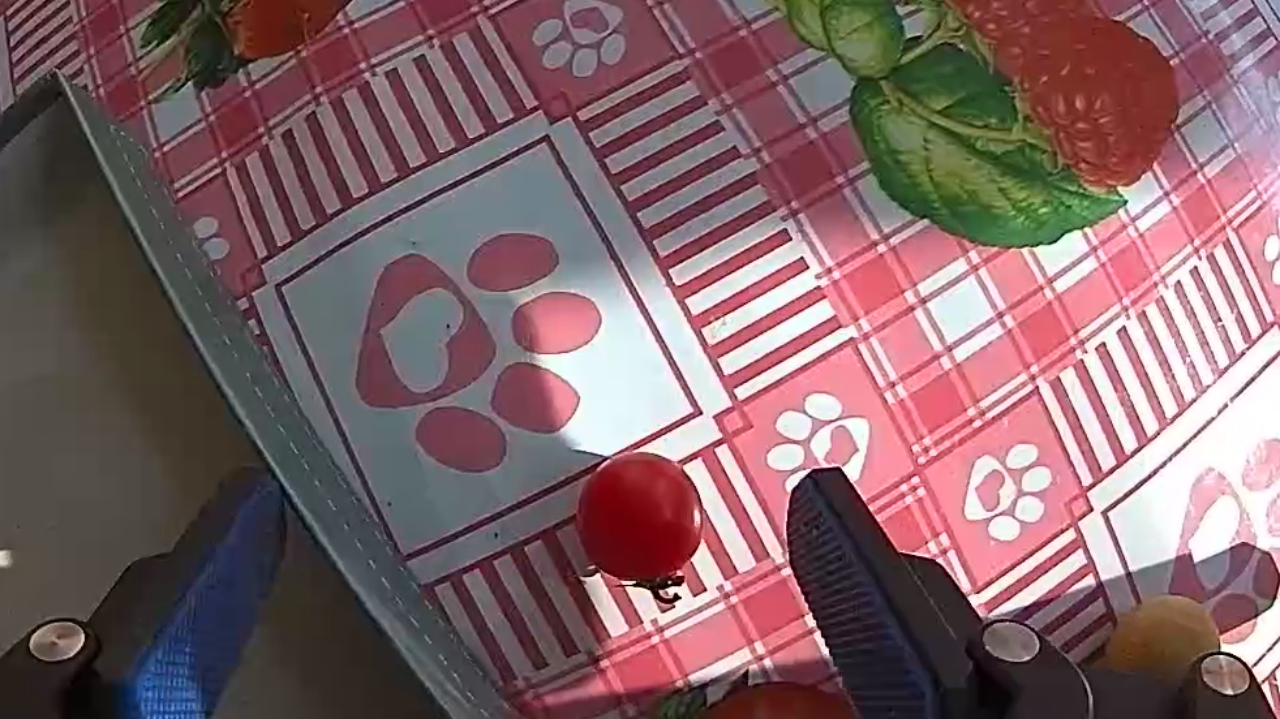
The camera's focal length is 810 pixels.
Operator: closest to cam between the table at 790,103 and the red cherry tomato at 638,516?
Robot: The red cherry tomato
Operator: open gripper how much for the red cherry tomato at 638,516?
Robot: Approximately 2.2 centimeters
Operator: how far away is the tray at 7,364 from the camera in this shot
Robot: Approximately 16.6 centimeters
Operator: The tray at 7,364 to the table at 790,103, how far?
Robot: Approximately 19.1 centimeters
